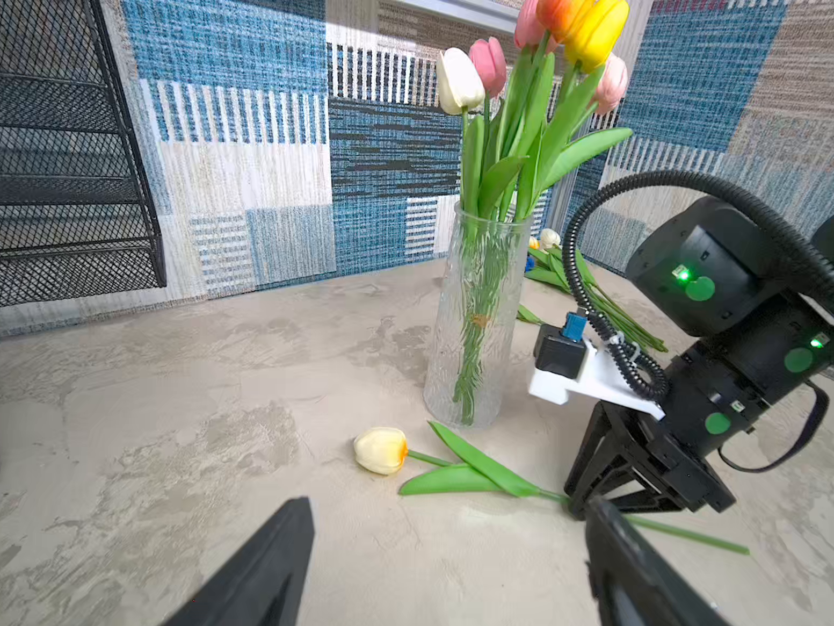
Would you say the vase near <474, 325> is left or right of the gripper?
right
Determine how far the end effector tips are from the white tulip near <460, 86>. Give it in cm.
27.1
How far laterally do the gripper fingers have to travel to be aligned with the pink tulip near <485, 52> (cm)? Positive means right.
3.6
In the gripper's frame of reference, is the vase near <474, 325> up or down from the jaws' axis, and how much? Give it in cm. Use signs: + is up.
-6.4
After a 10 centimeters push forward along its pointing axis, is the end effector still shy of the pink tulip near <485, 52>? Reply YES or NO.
YES
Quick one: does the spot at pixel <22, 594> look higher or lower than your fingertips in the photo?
lower
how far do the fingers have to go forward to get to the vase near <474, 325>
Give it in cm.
21.5
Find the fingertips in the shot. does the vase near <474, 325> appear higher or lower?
higher
